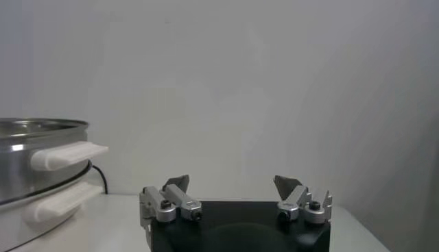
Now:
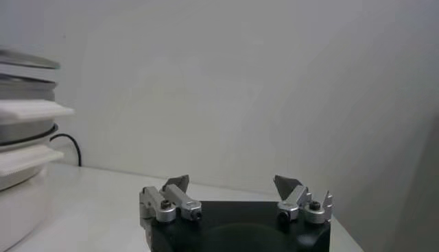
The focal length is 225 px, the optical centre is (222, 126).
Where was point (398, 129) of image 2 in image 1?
[407, 127]
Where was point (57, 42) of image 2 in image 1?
[76, 81]
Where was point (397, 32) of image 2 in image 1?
[394, 36]
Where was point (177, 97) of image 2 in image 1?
[191, 119]
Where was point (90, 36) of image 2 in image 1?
[105, 72]
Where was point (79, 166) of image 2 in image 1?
[106, 193]
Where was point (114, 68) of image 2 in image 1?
[130, 98]
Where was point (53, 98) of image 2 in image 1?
[86, 138]
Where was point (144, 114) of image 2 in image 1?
[162, 139]
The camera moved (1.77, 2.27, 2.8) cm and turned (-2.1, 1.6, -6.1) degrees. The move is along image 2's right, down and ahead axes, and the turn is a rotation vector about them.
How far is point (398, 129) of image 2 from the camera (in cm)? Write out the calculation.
Same point in image 1: (407, 127)
Lens distortion: small
With the camera's turn undone = (407, 127) rotated by (2.1, -1.6, 6.1) degrees = (396, 138)
Disparity in y = 138 − 129 = 9 px, too small to triangulate
Depth by eye ≈ 50.5 cm
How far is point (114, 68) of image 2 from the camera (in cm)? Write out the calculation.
Same point in image 1: (130, 98)
Lens distortion: small
With the camera's turn undone = (130, 98) rotated by (2.1, -1.6, 6.1) degrees = (126, 79)
Disparity in x = 126 − 114 = 12 px
Pixels from centre = 126 − 222 = -96 px
Depth = (focal length × move right − pixels from centre × move ahead) / disparity = (225 × 1.77 − (-96) × 2.8) / 12 = (398.25 − (-268.8)) / 12 = 667.05 / 12 = 55.6 cm
